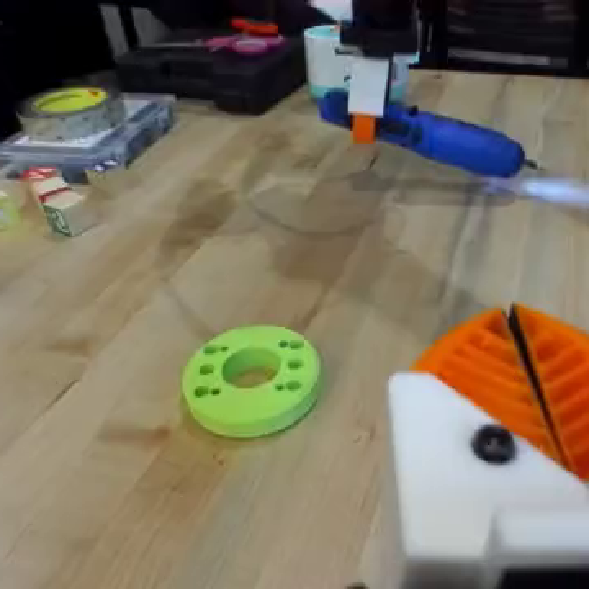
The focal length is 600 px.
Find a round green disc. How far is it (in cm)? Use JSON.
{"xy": [251, 373], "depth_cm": 40.1}
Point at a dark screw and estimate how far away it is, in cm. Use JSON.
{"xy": [491, 442], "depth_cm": 11.0}
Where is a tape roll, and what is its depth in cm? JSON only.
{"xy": [69, 113], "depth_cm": 64.9}
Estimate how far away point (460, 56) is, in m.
1.79
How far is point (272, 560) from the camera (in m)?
0.30
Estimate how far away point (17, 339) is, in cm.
44.5
